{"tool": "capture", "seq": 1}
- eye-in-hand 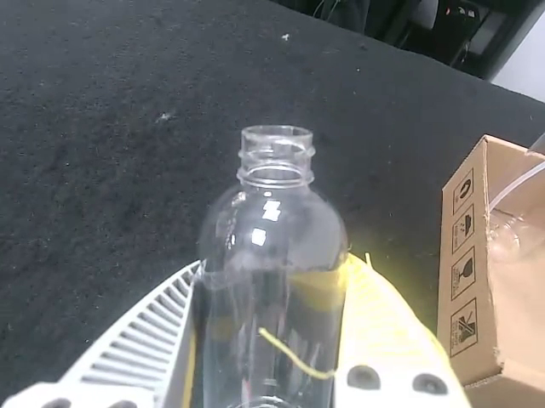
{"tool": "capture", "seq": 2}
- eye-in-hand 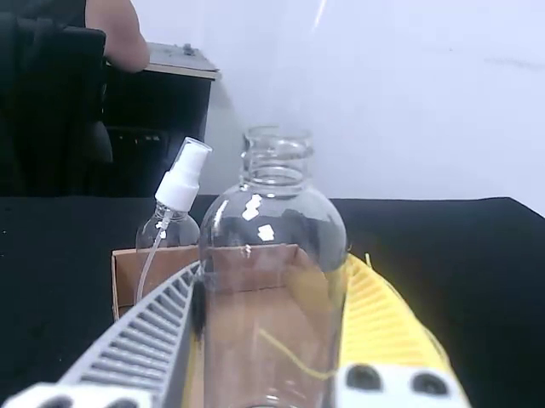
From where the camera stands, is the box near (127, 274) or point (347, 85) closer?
The box near (127, 274)

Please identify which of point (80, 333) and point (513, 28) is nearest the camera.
Point (80, 333)

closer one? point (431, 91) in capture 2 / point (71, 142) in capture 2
Point (71, 142) in capture 2

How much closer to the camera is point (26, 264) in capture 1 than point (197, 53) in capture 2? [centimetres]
155.7 cm

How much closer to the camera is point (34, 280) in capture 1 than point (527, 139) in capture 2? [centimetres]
45.1 cm

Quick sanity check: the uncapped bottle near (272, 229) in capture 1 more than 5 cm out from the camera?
Yep

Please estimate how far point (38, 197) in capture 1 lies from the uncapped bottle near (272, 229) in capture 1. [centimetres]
Approx. 17.4 cm

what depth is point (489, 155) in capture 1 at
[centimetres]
Approx. 24.7 cm

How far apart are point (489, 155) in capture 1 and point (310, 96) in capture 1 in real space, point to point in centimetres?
Approx. 14.2 cm

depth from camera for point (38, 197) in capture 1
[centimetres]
Approx. 22.0 cm

